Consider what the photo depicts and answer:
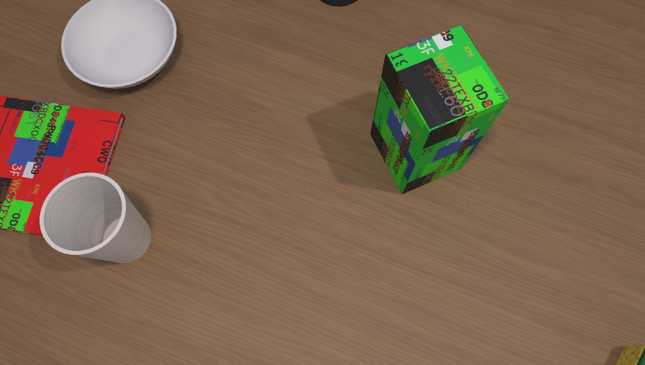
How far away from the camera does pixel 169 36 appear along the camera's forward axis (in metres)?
0.511

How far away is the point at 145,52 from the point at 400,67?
29.9 centimetres

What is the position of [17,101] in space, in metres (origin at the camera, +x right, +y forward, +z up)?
(-0.308, 0.496, 0.082)

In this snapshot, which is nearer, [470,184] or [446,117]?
[446,117]

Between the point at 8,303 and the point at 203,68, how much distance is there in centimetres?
28.6

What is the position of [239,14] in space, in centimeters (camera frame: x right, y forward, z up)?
(-9.2, 54.1, 18.5)

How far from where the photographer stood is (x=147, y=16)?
525mm

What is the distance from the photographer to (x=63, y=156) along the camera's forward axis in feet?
1.559

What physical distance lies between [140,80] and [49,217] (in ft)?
0.534

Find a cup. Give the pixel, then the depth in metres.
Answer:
(93, 220), 0.435 metres

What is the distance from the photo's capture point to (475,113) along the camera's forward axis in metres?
0.344

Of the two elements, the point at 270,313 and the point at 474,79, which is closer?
the point at 474,79

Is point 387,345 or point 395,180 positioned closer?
point 387,345

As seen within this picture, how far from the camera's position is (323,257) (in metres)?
0.449

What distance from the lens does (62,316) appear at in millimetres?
433

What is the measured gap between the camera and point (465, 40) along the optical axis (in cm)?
36.4

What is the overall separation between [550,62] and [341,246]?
29.6cm

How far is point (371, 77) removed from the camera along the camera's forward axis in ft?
1.681

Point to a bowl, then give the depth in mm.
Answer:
(119, 42), 525 mm
